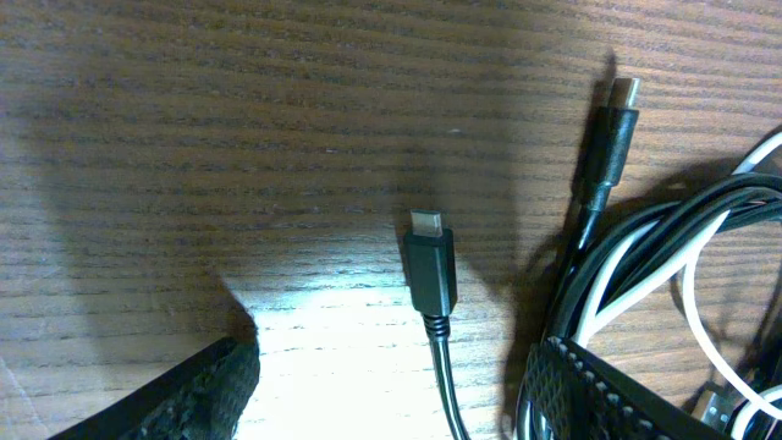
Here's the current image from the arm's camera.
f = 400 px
Query: Where is the plug seen at (x=430, y=264) relative to my fingertips, in my own frame (inches)? Just the number. Positive means right and down and forward.
Result: (0.4, -1.0, 0.2)
